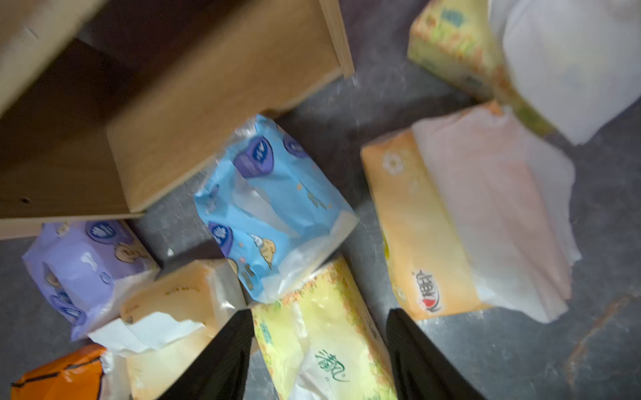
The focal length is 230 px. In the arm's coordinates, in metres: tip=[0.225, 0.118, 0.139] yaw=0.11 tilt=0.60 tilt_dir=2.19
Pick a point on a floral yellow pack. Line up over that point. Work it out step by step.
Floral yellow pack: at (321, 345)
Spot straight below the gripper: (360, 260)
Offset right in the image ~ -0.020 m
Offset up in the image ~ -0.048 m
Image right, in the arm's axes = (cos(yaw), sin(yaw)) = (cos(0.11), sin(0.11)) = (0.994, 0.110)
Image up, in the arm's axes = (-sin(yaw), cos(yaw)) = (-0.110, 0.994)
Move = offset right * image right + offset up * image up = -0.020 * (0.994, 0.110) + (-0.048) * (-0.110, 0.994) = (-0.015, -0.050) m
New position = tip + move = (0.225, 0.118) + (-0.015, -0.050) = (0.210, 0.068) m
Length of the move = sqrt((-0.015)**2 + (-0.050)**2) = 0.052 m
Lined up before moving (within 0.02 m)? 0.052 >= 0.02, so no
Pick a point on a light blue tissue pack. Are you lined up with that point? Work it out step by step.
Light blue tissue pack: at (279, 218)
Spot straight below the gripper: (360, 260)
Offset right in the image ~ -0.051 m
Offset up in the image ~ 0.038 m
Image right, in the arm's axes = (cos(yaw), sin(yaw)) = (cos(0.11), sin(0.11)) = (0.994, 0.110)
Image up, in the arm's axes = (-sin(yaw), cos(yaw)) = (-0.110, 0.994)
Move = offset right * image right + offset up * image up = -0.051 * (0.994, 0.110) + 0.038 * (-0.110, 0.994) = (-0.055, 0.032) m
New position = tip + move = (0.225, 0.118) + (-0.055, 0.032) = (0.170, 0.150) m
Length of the move = sqrt((-0.055)**2 + 0.032**2) = 0.064 m
Lined up (within 0.02 m)? 0.064 >= 0.02, so no
